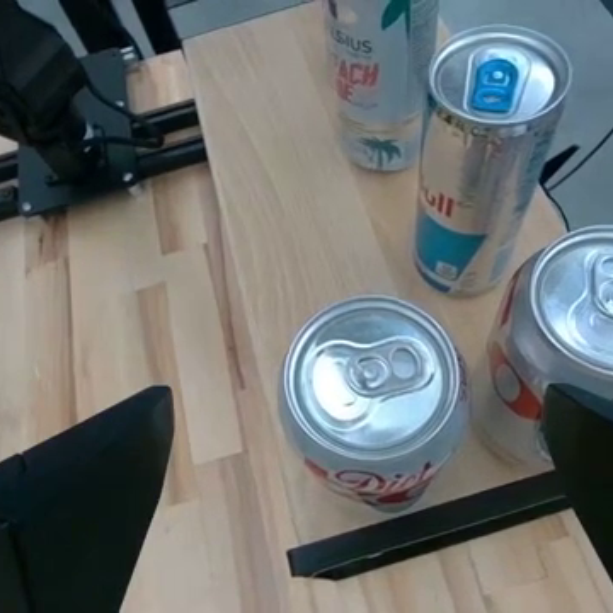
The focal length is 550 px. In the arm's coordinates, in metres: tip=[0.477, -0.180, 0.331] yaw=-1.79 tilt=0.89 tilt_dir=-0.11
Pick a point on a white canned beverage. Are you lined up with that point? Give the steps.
White canned beverage: pixel (375, 383)
Where the gripper would land if lowered vertically: (376, 491)
Error right in the picture ≈ 0.002 m
Error up in the picture ≈ 0.027 m
Picture right, in the arm's axes = (cos(yaw), sin(yaw)) = (cos(-1.79), sin(-1.79)) = (-0.217, -0.976)
Picture up, in the arm's axes = (-sin(yaw), cos(yaw)) = (0.976, -0.217)
Move = error right · picture right + error up · picture up = 0.002 · (-0.217, -0.976) + 0.027 · (0.976, -0.217) = (0.026, -0.008) m
Target = tip + move = (0.477, -0.180) + (0.026, -0.008) = (0.503, -0.188) m
Length of the move = √(0.026² + (-0.008)²) = 0.027 m
Lined up (within 0.02 m)? 0.027 ≥ 0.02, so no
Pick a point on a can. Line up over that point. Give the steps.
Can: pixel (499, 67)
Where the gripper would land if lowered vertically: (376, 491)
Error right in the picture ≈ 0.057 m
Error up in the picture ≈ 0.147 m
Picture right, in the arm's axes = (cos(yaw), sin(yaw)) = (cos(-1.79), sin(-1.79)) = (-0.217, -0.976)
Picture up, in the arm's axes = (-sin(yaw), cos(yaw)) = (0.976, -0.217)
Move = error right · picture right + error up · picture up = 0.057 · (-0.217, -0.976) + 0.147 · (0.976, -0.217) = (0.131, -0.088) m
Target = tip + move = (0.477, -0.180) + (0.131, -0.088) = (0.608, -0.268) m
Length of the move = √(0.131² + (-0.088)²) = 0.158 m
Lined up before the move (within 0.02 m)? 0.158 ≥ 0.02, so no
